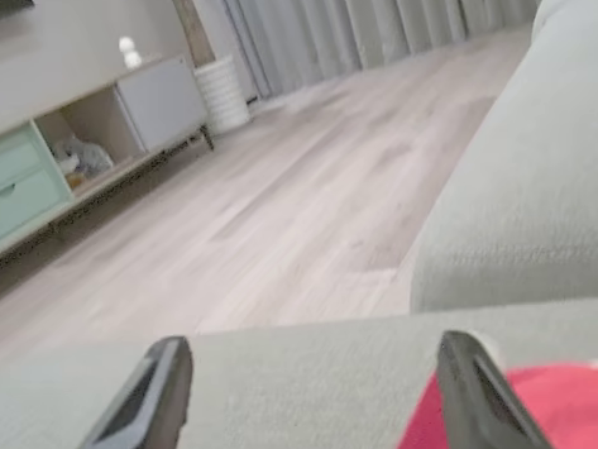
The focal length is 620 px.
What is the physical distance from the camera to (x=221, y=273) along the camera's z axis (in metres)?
1.613

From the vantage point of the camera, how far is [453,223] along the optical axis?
56.1 centimetres

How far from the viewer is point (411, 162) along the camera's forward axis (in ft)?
6.185

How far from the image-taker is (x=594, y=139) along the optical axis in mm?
558

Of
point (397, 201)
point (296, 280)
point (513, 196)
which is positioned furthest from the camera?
point (397, 201)

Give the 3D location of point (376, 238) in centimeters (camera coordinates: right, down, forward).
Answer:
(18.2, 3.5, 147.5)

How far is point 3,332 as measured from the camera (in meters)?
1.819

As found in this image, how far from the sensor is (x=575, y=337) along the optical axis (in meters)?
0.296

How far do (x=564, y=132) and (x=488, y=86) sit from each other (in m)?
1.868

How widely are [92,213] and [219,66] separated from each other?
105.5cm

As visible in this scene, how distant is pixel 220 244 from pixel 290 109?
1753mm

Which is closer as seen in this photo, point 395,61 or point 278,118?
point 278,118

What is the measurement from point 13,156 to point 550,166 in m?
2.080

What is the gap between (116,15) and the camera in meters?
3.238

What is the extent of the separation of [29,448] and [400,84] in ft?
9.258

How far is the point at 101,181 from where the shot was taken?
2.567m

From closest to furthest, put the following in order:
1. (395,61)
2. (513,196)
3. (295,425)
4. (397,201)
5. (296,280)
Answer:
1. (295,425)
2. (513,196)
3. (296,280)
4. (397,201)
5. (395,61)

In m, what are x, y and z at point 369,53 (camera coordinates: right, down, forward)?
(0.411, -0.976, 3.749)

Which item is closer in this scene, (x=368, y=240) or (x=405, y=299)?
(x=405, y=299)

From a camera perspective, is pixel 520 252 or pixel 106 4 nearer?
pixel 520 252

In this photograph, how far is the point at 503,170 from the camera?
23.24 inches

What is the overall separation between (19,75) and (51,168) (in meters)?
0.626

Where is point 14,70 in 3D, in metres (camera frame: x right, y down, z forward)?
(-1.185, -0.637, 2.698)
